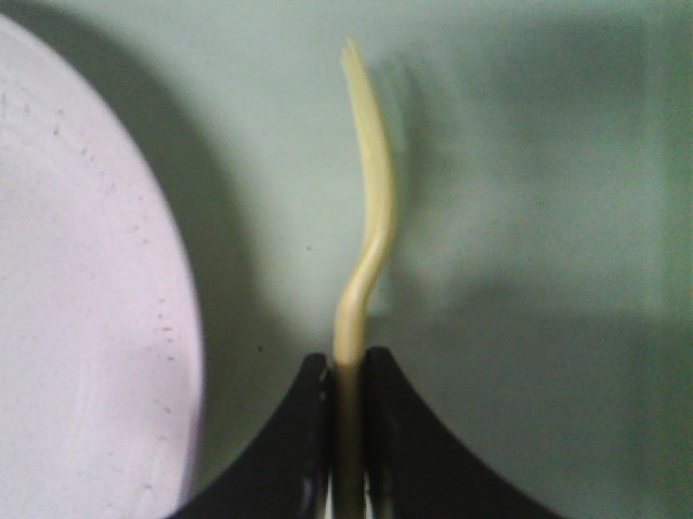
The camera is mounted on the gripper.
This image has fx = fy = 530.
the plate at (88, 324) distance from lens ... 0.14 meters.
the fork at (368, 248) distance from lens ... 0.13 meters.
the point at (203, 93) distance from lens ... 0.14 meters.
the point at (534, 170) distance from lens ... 0.13 meters.
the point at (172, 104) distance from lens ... 0.14 meters.
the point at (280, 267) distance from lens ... 0.14 meters.
